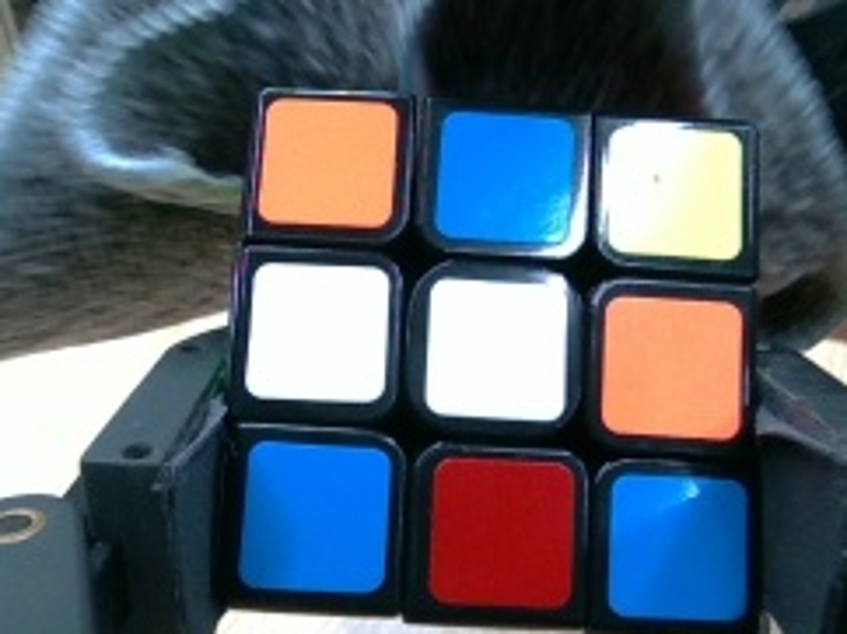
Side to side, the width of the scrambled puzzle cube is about 0.058 meters.
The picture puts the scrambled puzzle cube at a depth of 0.086 meters.
